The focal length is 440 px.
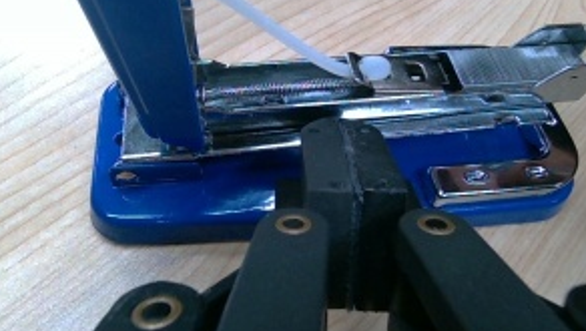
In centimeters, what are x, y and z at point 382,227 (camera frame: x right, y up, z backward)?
(1.3, -0.9, -6.3)

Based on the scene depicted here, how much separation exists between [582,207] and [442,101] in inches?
2.42

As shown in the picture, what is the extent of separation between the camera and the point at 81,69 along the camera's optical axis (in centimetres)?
13.8

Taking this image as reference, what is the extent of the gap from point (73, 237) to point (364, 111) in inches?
3.09

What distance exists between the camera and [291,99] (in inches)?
3.90

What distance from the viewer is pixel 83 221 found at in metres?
0.112

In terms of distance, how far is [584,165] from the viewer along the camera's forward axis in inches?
5.49

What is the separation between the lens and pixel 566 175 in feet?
0.381

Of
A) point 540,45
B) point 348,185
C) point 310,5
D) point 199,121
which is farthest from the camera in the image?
point 310,5

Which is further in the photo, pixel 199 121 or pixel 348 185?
pixel 199 121

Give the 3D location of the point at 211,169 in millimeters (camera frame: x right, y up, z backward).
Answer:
(-21, -1, -111)

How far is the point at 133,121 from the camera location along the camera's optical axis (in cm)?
11.0

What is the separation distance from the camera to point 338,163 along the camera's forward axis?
7.0 cm

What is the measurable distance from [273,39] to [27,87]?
81 millimetres

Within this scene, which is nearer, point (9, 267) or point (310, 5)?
point (9, 267)

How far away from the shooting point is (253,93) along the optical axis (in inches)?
3.97

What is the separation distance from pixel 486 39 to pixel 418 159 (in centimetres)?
8.1

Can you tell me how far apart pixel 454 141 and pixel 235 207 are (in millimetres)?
63

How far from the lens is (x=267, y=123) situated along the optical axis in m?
0.102

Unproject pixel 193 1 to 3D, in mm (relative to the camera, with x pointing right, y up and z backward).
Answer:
(-37, 62, -162)

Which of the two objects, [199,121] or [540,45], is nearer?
[199,121]

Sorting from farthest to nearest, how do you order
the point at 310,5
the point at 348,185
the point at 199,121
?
the point at 310,5 → the point at 199,121 → the point at 348,185

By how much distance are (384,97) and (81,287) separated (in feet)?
0.278
